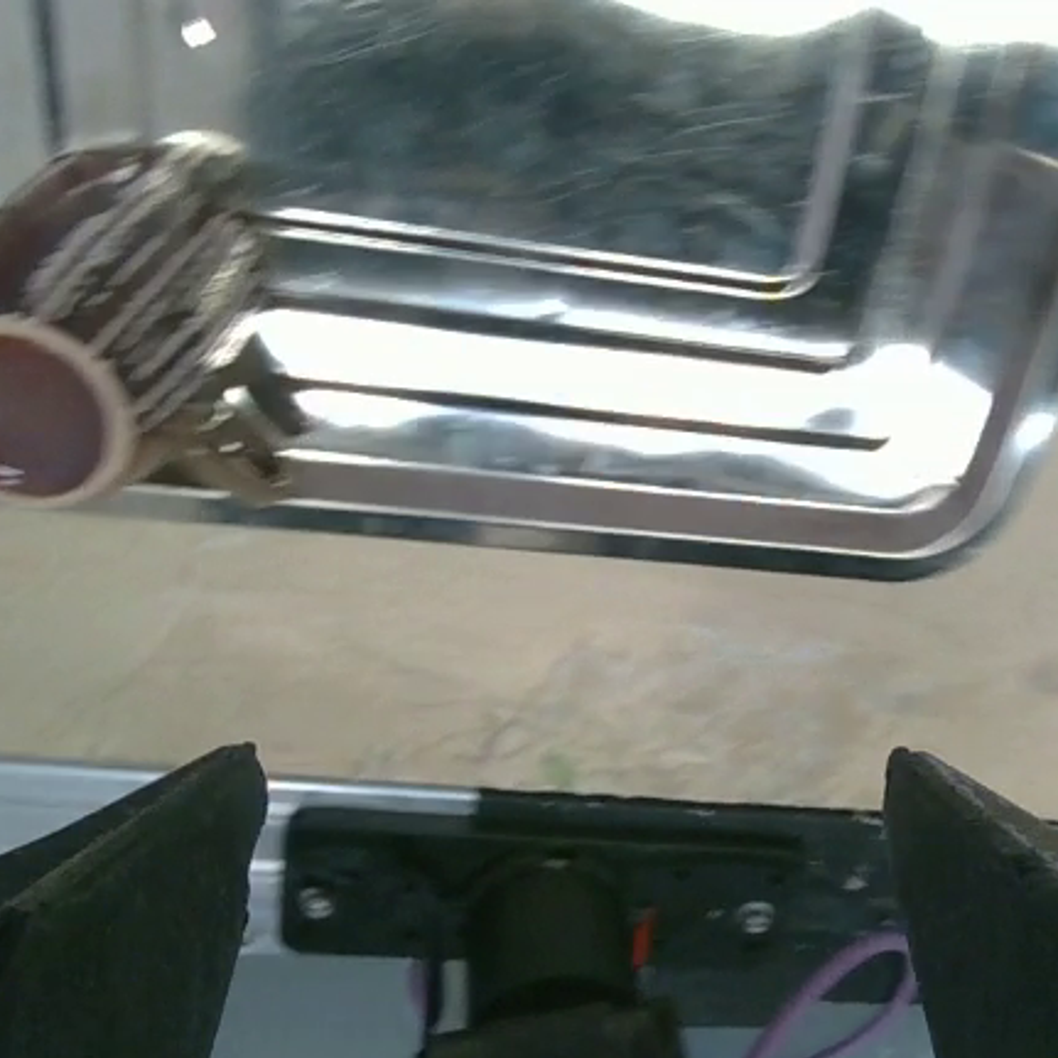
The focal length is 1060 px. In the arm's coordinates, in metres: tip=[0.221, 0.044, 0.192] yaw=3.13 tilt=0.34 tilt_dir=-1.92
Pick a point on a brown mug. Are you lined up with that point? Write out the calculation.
Brown mug: at (89, 374)
Where the gripper would land: (525, 369)
Offset right in the picture ≈ -0.085 m
Offset up in the picture ≈ 0.030 m
Picture right, in the arm's axes = (cos(yaw), sin(yaw)) = (cos(3.13), sin(3.13)) = (-1.000, 0.012)
Picture up, in the arm's axes = (-sin(yaw), cos(yaw)) = (-0.012, -1.000)
Move = offset right × picture right + offset up × picture up = -0.085 × (-1.000, 0.012) + 0.030 × (-0.012, -1.000) = (0.085, -0.031) m
New position = tip + move = (0.221, 0.044) + (0.085, -0.031) = (0.306, 0.013) m
Distance to move = √(0.085² + (-0.031)²) = 0.090 m
Lined up (within 0.02 m)? 0.090 ≥ 0.02, so no
